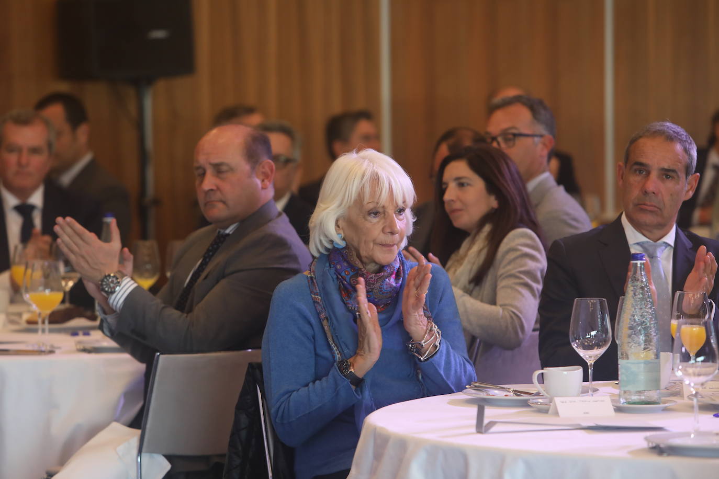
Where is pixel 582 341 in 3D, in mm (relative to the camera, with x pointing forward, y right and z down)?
(4340, 498, 228)

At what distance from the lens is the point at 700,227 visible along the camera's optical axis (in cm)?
1307

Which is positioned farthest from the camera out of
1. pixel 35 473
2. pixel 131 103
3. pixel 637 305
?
pixel 131 103

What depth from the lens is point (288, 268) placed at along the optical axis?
258 inches

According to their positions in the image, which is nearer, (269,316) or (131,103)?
(269,316)

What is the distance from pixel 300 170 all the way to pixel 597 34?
3042 mm

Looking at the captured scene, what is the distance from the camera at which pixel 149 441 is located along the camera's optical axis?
222 inches

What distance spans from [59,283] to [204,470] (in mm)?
1359

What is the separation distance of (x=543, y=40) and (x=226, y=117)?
362 cm

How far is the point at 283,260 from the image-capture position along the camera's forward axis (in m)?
6.55

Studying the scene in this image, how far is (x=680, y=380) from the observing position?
485 cm

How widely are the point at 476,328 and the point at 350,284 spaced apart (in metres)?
1.73

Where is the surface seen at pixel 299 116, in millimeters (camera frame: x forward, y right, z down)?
(15297, -473, -972)

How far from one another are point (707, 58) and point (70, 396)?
33.8 ft

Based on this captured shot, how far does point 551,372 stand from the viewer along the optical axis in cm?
432

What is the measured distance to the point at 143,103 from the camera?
46.4ft

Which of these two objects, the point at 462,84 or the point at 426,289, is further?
the point at 462,84

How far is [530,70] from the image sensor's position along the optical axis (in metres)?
15.8

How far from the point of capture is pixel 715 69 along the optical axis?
622 inches

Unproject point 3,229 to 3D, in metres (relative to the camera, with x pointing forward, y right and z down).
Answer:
(10.64, -1.95, -0.06)

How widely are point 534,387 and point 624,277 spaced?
1158 millimetres

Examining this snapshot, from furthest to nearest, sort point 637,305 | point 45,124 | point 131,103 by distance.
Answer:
point 131,103, point 45,124, point 637,305
